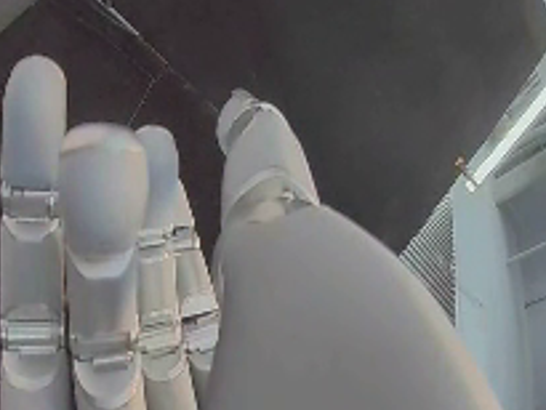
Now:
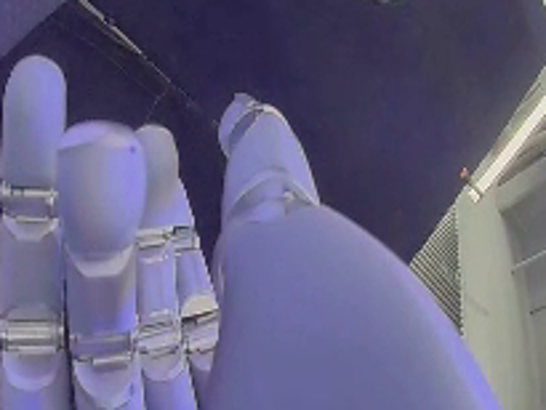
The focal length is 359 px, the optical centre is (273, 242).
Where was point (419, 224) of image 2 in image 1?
[414, 213]
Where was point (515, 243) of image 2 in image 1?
[511, 236]
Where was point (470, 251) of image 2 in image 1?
[465, 242]
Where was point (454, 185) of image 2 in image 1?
[449, 174]
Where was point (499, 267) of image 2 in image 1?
[494, 259]
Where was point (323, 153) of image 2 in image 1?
[319, 138]
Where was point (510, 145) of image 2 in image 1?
[507, 137]
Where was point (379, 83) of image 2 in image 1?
[376, 71]
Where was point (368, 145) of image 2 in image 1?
[364, 131]
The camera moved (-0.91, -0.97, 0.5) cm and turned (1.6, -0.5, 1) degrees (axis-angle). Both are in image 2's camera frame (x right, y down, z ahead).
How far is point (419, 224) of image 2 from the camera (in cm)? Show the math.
Match in image 1: (414, 213)
Lens distortion: too large to triangulate
Depth ≈ 123.9 cm
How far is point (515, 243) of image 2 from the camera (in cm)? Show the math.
Match in image 1: (511, 236)
Lens distortion: too large to triangulate
Depth ≈ 267.9 cm
